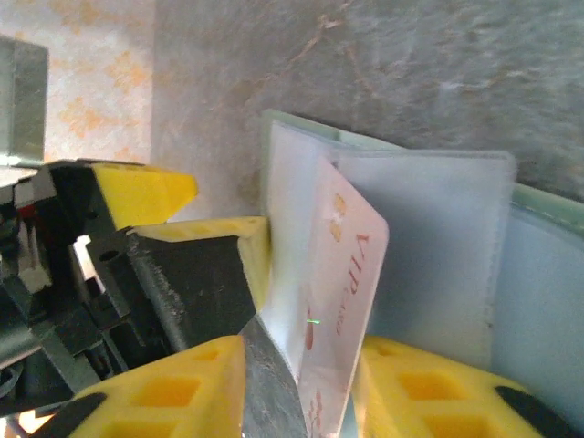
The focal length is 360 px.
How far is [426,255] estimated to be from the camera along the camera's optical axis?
8.5 cm

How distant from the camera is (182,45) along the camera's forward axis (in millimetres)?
338

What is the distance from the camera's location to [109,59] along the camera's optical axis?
1.655 ft

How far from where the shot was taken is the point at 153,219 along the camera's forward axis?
0.756 ft

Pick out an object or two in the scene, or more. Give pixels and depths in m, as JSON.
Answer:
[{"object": "card", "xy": [346, 274], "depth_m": 0.089}]

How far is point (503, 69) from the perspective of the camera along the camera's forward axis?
0.241 ft

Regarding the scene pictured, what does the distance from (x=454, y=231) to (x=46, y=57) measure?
137 millimetres

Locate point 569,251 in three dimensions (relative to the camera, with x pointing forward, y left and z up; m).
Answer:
(0.064, -0.050, -0.006)

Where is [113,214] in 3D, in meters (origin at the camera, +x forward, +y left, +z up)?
(0.216, 0.111, 0.001)

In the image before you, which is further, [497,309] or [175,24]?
[175,24]

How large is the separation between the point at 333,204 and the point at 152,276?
0.063m

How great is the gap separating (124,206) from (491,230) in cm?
20.5

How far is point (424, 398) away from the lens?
0.072 m

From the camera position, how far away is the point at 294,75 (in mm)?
151

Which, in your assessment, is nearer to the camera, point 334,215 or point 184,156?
point 334,215

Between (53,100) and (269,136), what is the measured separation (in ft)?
1.591

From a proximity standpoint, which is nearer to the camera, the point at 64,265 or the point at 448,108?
the point at 448,108

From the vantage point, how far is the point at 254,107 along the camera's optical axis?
19.0cm
